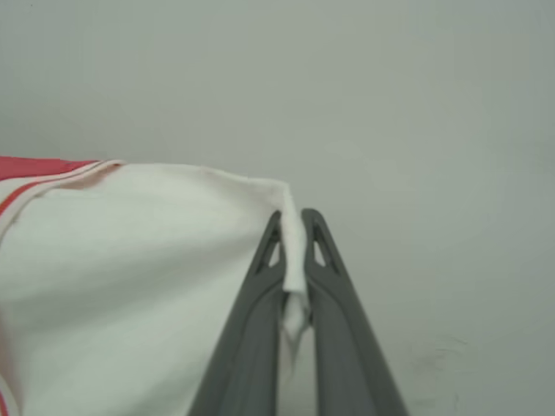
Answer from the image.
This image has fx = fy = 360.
What depth would a depth sensor at the camera report for the point at <429, 337>?
[A] 114 cm
[B] 56 cm
Answer: [B] 56 cm
Find the real distance, not the image one, between the point at <429, 337> and the point at <411, 238>.
[A] 7 cm
[B] 11 cm
[C] 18 cm
[D] 29 cm
Answer: [C] 18 cm
Depth reading at the point at <411, 238>?
[A] 50 cm
[B] 102 cm
Answer: [A] 50 cm
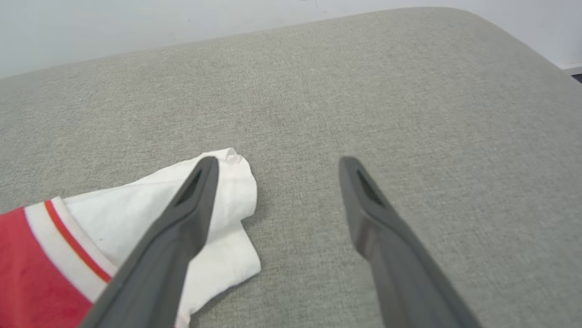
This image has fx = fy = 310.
What depth would a depth sensor at the camera report for the point at <164, 79>?
[A] 20 cm
[B] 48 cm
[C] 73 cm
[D] 31 cm
Answer: [D] 31 cm
Find the real distance, not the image one, between the point at <39, 265> and the point at <248, 109>.
[A] 18 cm
[B] 10 cm
[C] 5 cm
[D] 33 cm
Answer: [A] 18 cm
Depth reading at the point at <248, 109>?
[A] 26 cm
[B] 46 cm
Answer: [A] 26 cm
